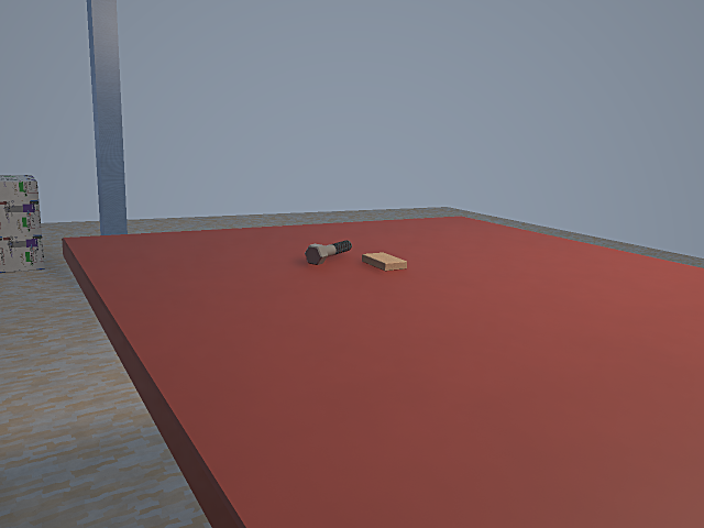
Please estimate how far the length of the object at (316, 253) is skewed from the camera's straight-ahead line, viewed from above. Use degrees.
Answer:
30
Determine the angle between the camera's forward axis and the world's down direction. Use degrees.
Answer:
76
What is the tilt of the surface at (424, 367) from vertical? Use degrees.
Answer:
90
